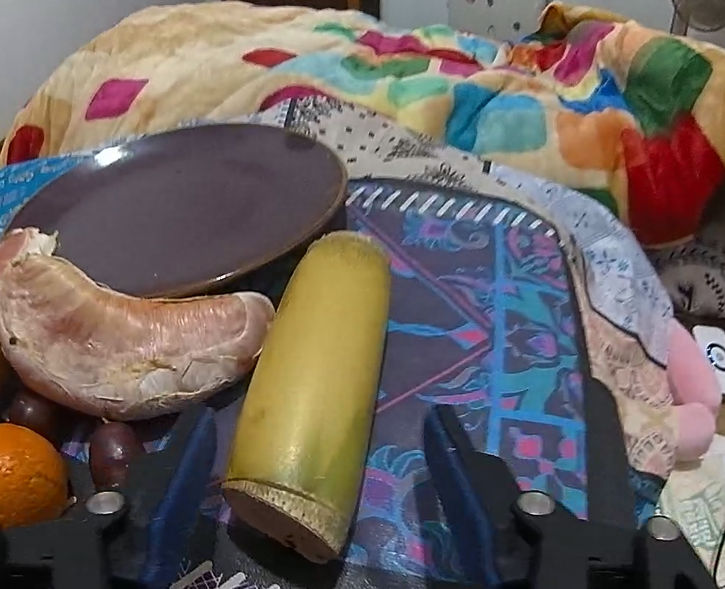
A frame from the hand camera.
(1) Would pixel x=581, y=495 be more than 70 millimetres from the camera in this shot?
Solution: yes
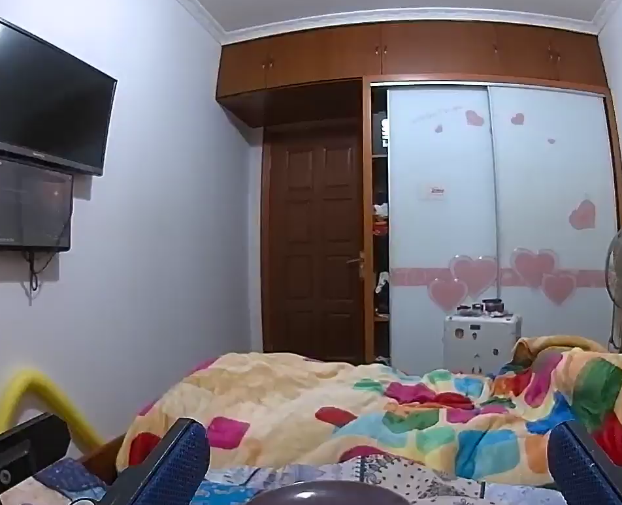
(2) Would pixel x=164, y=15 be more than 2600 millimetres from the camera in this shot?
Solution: no
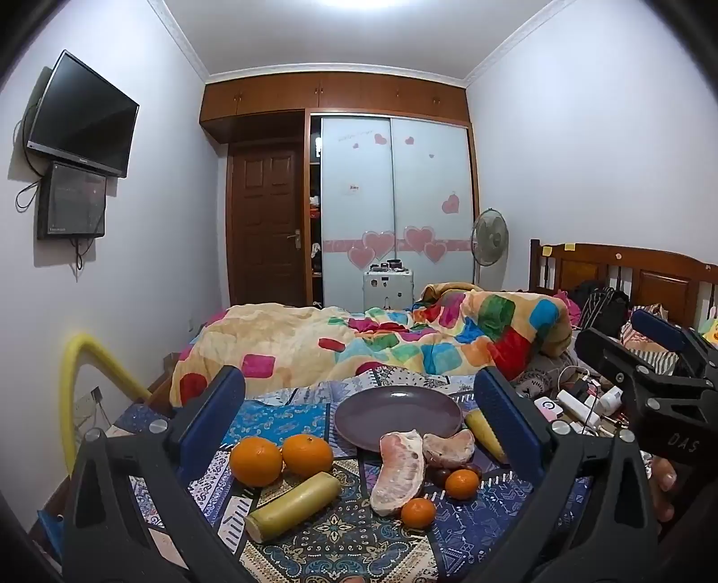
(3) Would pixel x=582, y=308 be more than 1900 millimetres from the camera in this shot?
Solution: no
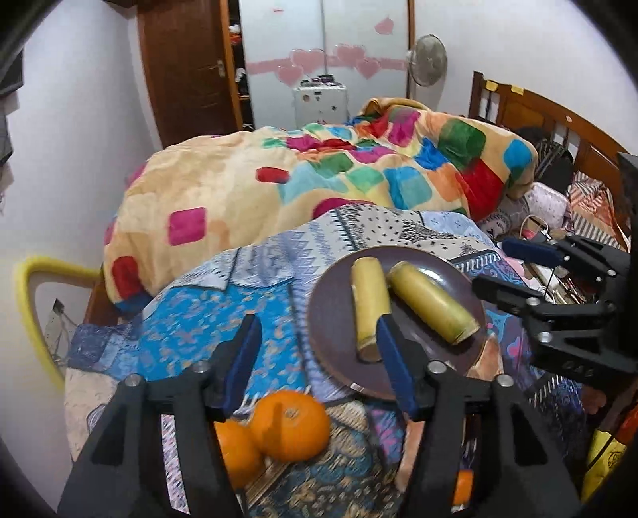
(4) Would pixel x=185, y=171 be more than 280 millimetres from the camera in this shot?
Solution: yes
